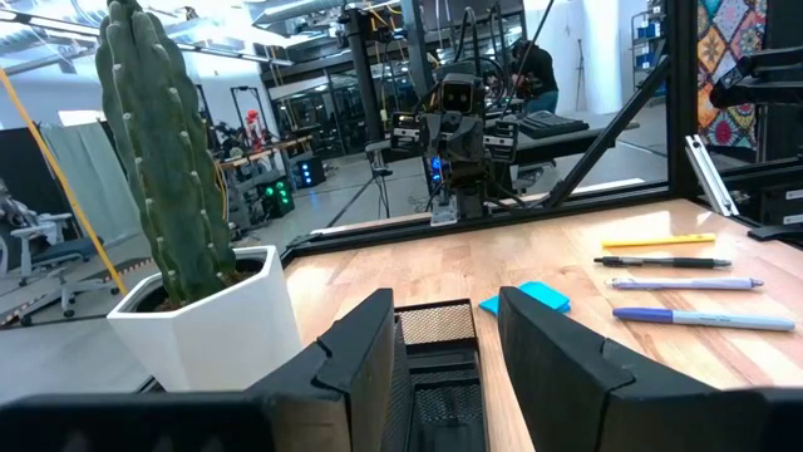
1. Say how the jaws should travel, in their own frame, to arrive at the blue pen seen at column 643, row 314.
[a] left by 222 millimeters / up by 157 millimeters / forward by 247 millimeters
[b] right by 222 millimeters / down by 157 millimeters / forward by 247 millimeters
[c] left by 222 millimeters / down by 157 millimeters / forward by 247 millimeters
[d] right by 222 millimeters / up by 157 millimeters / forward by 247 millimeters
[b]
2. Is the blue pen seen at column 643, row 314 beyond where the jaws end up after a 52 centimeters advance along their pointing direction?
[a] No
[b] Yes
[a]
